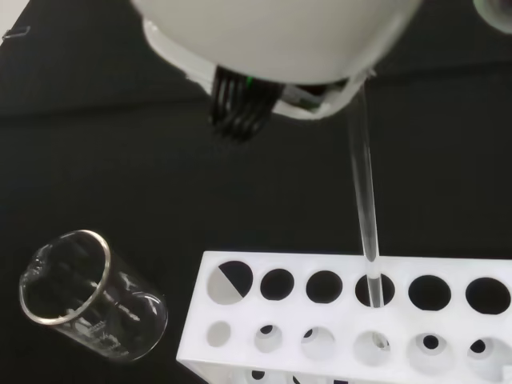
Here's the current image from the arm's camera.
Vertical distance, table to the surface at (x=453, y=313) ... 9.4 cm
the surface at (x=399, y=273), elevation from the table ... 9.5 cm
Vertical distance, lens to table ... 35.7 cm
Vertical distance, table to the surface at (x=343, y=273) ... 9.5 cm
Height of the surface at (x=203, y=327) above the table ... 9.4 cm
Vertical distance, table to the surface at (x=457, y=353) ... 9.3 cm
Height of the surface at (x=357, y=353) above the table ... 9.0 cm
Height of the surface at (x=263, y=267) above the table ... 9.5 cm
